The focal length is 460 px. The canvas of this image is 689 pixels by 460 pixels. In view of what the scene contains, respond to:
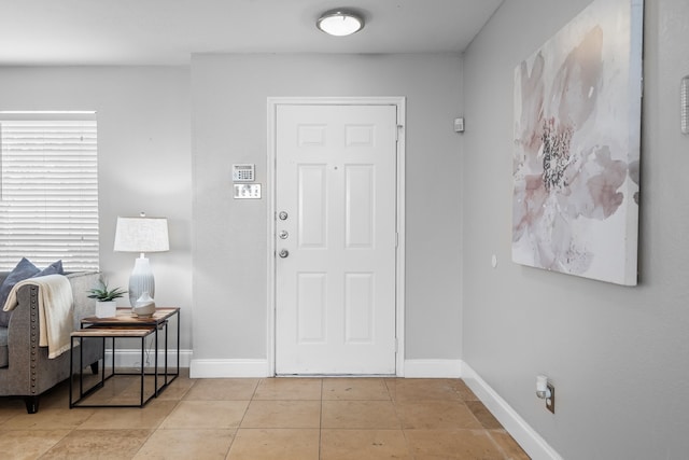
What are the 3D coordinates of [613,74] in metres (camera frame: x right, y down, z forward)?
(0.91, -0.53, 1.57)

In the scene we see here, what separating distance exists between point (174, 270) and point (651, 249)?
132 inches

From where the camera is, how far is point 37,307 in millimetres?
2828

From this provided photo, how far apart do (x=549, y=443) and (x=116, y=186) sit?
3.53 metres

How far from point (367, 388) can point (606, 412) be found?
6.01 feet

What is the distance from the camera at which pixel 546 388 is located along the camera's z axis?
211 centimetres

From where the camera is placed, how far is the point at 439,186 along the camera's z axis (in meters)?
3.53

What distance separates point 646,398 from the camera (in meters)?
1.48

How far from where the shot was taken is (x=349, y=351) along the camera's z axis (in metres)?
3.53

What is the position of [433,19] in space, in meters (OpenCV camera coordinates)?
(0.56, -1.33, 2.94)

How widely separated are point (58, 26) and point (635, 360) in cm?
363

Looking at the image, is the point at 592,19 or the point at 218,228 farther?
the point at 218,228

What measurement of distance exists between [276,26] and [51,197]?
2.40 metres

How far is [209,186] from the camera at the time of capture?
3531mm

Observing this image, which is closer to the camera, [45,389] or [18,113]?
[45,389]

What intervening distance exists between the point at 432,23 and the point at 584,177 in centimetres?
171

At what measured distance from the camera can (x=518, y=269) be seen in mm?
2480

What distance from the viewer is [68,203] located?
3854mm

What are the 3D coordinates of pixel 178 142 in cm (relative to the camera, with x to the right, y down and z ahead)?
(-137, -72, 381)

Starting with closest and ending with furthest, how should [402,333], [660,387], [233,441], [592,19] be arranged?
[660,387], [592,19], [233,441], [402,333]

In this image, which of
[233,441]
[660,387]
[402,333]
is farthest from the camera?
[402,333]

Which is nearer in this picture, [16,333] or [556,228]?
[556,228]

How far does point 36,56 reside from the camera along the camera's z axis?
11.7 ft
